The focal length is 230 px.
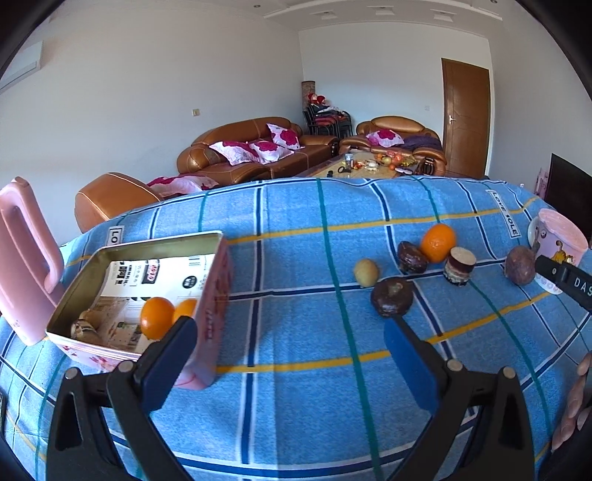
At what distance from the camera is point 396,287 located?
0.18 metres

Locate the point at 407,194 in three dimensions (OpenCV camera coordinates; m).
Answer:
(0.158, -0.078, 0.269)

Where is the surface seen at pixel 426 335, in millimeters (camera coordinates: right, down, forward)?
(114, 68, 155)

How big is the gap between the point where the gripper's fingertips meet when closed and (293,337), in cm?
5.4

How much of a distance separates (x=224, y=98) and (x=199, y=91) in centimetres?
39.0

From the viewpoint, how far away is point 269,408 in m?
0.12

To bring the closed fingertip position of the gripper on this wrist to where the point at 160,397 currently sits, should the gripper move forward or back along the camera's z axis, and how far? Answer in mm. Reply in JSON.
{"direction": "back", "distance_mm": 71}

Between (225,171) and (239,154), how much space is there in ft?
1.00

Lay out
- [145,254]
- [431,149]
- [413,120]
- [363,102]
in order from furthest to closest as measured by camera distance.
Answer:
1. [363,102]
2. [413,120]
3. [431,149]
4. [145,254]

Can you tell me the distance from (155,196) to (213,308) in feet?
3.10

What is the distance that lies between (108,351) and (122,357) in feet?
0.05

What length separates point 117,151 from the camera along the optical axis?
150.5 cm

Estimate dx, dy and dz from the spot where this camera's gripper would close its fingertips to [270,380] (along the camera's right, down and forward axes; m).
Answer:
(-0.013, 0.056, 0.013)

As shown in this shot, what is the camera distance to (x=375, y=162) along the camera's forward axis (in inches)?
66.43

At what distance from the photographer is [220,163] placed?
2.06 metres

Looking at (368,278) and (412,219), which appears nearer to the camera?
(368,278)

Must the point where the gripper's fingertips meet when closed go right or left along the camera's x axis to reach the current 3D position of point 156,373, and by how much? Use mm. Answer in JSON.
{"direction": "left", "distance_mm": 47}

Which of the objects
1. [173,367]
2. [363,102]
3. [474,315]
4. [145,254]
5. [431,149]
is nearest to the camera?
[173,367]

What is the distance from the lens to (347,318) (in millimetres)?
184

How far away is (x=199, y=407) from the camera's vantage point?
12.5 cm

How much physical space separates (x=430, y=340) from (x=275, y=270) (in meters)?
0.17

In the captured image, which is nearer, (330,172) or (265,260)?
(265,260)

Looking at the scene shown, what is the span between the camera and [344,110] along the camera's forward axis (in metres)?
3.43

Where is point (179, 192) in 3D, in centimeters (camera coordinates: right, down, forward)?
(-65.0, -35.5, 119.5)

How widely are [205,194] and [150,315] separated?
0.19 metres

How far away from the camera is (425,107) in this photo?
268.2cm

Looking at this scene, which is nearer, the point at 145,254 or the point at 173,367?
the point at 173,367
